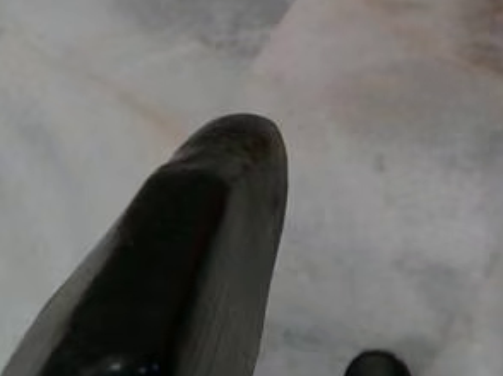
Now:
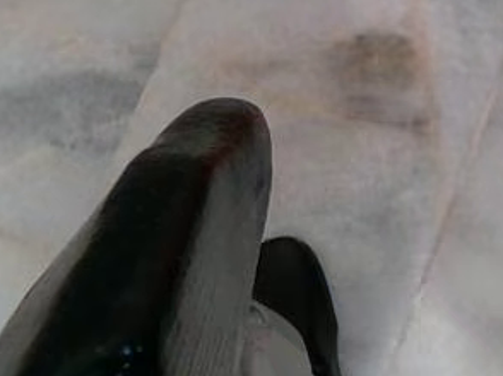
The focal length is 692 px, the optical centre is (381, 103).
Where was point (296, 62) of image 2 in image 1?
[431, 5]
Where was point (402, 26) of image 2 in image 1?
out of view
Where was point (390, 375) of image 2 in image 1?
[470, 304]
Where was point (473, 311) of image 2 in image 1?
out of view
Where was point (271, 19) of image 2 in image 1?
out of view
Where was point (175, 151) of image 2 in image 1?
on the gripper
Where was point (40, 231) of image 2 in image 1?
[177, 114]
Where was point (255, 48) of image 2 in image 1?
out of view
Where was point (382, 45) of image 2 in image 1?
out of view
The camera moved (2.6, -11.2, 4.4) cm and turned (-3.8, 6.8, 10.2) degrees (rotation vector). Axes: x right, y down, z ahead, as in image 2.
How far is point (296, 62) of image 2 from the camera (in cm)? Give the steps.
In image 1: (431, 5)
Lens distortion: small
With the camera's turn undone = (431, 5) rotated by (3.8, -6.8, -10.2) degrees = (327, -42)
Parallax in y = -42 - 62 = -104 px
Pixels from centre = -42 - 103 = -145 px
Depth = (focal length * move down - pixels from centre * move ahead) / parallax = (692 * (-11.2) - (-145) * 4.4) / (-104) = (-7750.4 - (-638)) / (-104) = -7112.4 / (-104) = 68.4 cm
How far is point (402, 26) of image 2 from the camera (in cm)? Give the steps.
In image 1: out of view, so can't triangulate
Estimated depth ~ 68.2 cm
